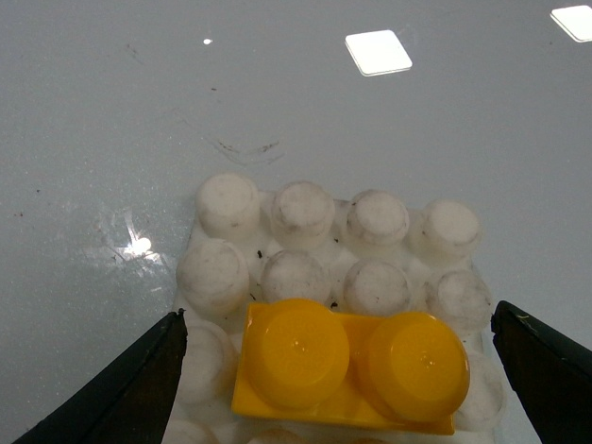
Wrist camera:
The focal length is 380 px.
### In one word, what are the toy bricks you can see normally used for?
Building

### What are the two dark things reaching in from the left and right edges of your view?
They look like the fingers of a gripper.

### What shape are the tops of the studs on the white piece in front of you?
The tops of the studs are round.

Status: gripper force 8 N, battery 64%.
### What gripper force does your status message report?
The reported gripper force is 8 N.

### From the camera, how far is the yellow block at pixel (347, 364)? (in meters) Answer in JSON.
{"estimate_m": 0.093}

